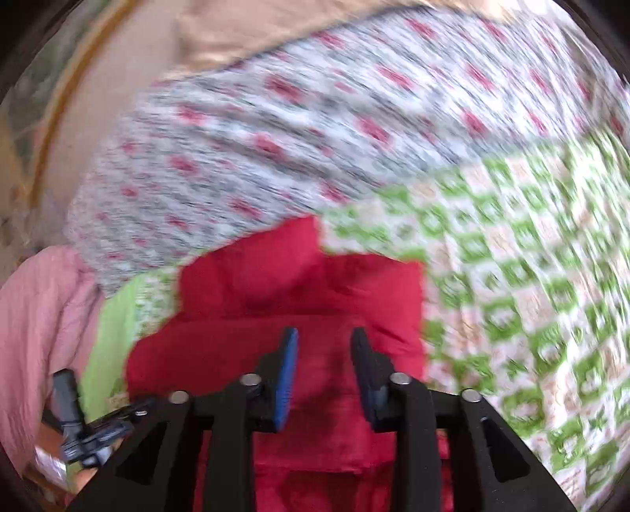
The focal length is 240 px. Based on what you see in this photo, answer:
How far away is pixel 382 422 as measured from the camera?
0.067 meters

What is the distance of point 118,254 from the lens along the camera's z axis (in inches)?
18.13

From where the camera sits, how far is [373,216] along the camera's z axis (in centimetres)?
31.7

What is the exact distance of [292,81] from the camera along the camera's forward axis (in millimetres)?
243

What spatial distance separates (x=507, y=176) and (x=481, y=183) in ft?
0.154

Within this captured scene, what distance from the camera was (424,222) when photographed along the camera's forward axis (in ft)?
0.907

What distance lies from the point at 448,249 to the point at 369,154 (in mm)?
162

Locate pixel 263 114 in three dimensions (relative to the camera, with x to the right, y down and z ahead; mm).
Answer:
(-74, -207, 271)

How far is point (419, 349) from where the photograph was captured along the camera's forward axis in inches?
6.83

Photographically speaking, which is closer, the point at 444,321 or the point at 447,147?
the point at 444,321

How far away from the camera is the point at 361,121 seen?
0.880 ft

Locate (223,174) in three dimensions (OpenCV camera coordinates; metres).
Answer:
(-0.146, -0.146, 0.331)

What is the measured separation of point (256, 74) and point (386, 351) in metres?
0.357

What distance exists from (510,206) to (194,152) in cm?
44.8

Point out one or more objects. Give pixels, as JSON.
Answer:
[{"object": "pink blanket", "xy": [36, 335]}, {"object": "jacket", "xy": [299, 292]}]

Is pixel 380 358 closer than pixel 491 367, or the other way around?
pixel 380 358

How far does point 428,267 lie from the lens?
25.1 centimetres

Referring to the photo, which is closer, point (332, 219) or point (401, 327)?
point (401, 327)
